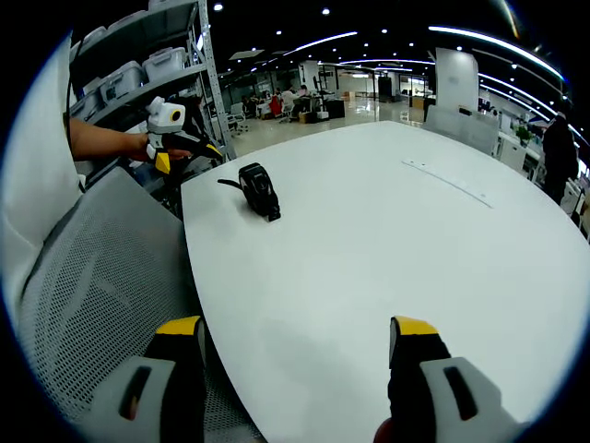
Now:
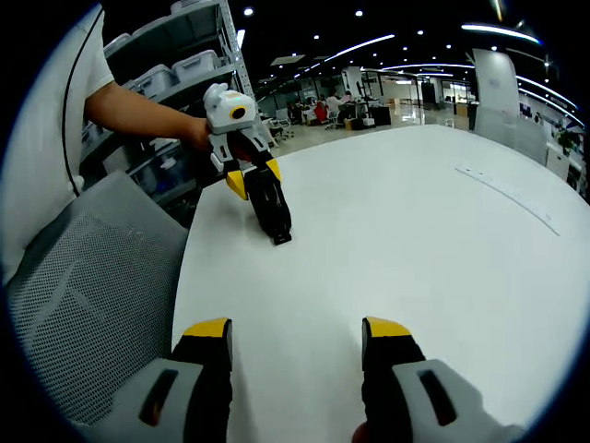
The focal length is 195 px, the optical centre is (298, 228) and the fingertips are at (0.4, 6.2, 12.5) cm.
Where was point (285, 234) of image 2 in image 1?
[276, 213]
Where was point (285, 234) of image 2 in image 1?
[276, 213]
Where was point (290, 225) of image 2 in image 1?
[279, 207]
